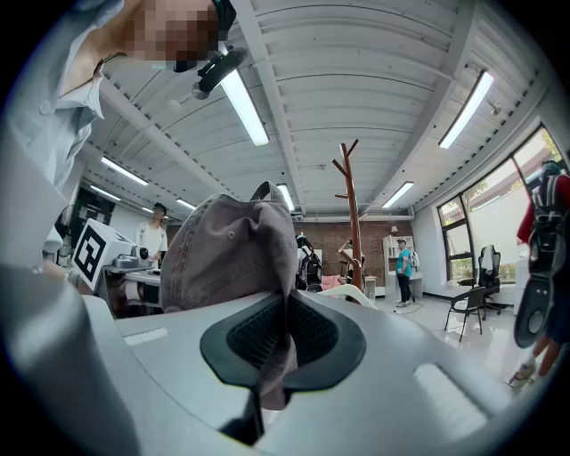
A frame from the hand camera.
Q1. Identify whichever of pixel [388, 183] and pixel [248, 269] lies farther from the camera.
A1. pixel [388, 183]

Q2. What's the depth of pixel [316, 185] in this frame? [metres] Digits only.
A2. 3.06

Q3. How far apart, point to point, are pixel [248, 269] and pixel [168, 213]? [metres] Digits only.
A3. 6.71

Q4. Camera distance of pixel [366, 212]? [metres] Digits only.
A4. 3.94

